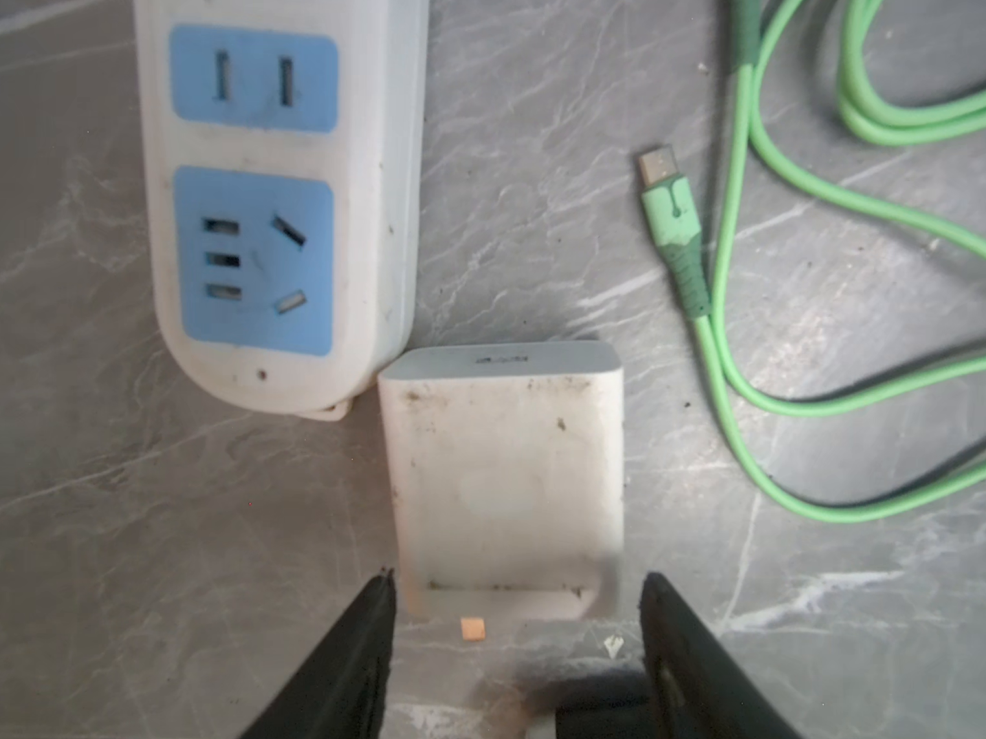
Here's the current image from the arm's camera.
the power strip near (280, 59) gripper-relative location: 5 cm to the left, then 10 cm up, then 3 cm forward
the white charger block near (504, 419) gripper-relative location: 0 cm to the left, then 3 cm up, then 1 cm forward
